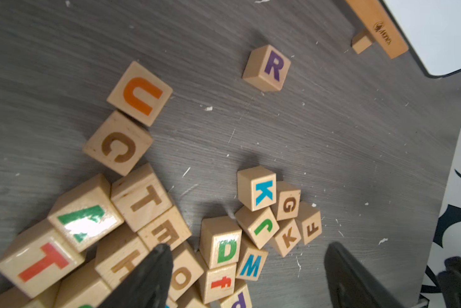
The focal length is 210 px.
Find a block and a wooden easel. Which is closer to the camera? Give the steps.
Block: pixel (41, 258), depth ≈ 12.1 cm
Wooden easel: pixel (380, 31), depth ≈ 23.7 cm
Comparison: 12.1 < 23.7
Closer to the camera: block
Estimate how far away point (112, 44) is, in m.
0.151
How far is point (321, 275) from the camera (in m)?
0.315
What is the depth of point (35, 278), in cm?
12.1
